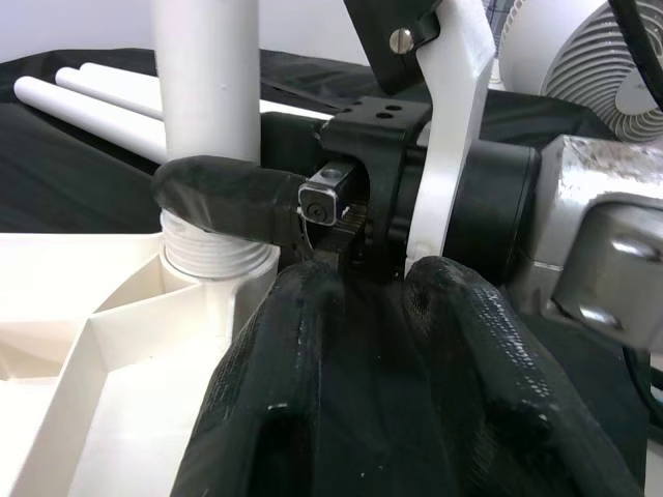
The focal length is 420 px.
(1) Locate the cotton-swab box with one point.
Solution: I don't see a cotton-swab box.
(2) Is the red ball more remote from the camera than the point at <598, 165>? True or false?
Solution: I can't spot any red ball.
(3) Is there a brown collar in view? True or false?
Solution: False.
